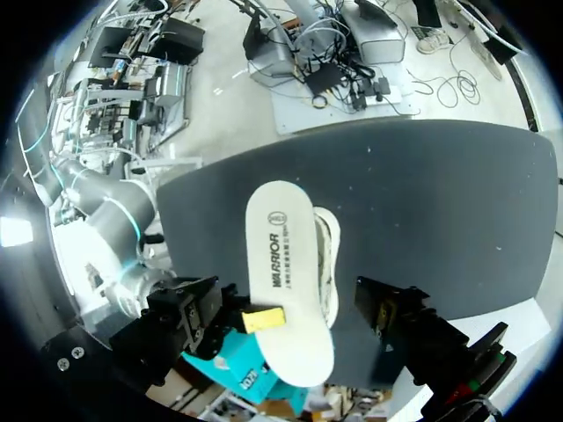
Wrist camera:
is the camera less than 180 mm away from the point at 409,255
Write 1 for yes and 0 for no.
0
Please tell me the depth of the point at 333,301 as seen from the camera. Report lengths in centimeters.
Looks like 32 cm.
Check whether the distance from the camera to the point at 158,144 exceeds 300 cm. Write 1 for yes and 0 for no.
0
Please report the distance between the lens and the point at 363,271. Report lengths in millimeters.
The camera is 287 mm from the point at 363,271.
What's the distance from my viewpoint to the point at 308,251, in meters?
I'd estimate 0.15 m.
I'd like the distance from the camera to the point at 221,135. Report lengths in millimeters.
Depth: 1280 mm.
